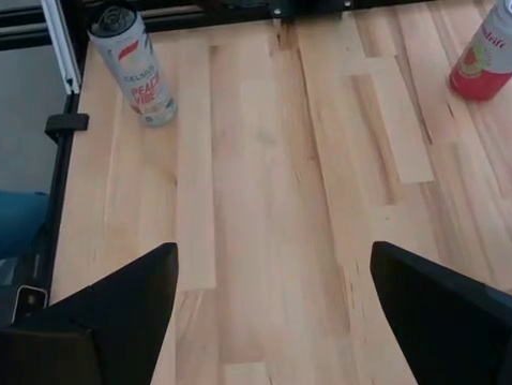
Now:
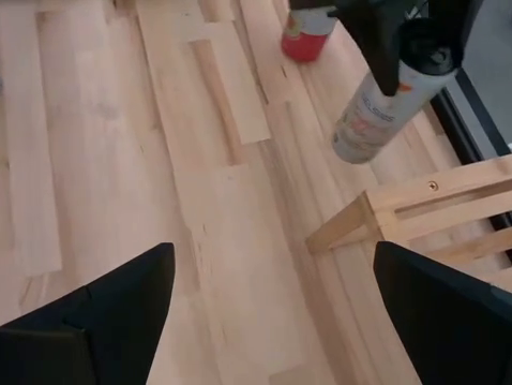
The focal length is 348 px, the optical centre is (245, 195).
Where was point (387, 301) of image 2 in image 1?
on the gripper
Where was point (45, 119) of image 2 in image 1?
[210, 142]
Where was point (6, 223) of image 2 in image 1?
[171, 235]
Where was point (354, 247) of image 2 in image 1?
out of view
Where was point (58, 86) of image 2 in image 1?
[224, 112]
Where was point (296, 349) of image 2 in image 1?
out of view
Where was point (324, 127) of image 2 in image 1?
[497, 173]
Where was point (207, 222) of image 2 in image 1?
[360, 262]
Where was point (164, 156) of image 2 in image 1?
[319, 187]
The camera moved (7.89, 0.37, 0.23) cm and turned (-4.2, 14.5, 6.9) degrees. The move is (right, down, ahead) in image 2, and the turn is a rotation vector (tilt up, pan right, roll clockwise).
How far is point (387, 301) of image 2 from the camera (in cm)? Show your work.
Same point in image 1: it moves with the camera, so can't triangulate
Depth ≈ 9.9 cm
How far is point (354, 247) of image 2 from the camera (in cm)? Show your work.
Same point in image 1: out of view, so can't triangulate
Depth ≈ 42.1 cm
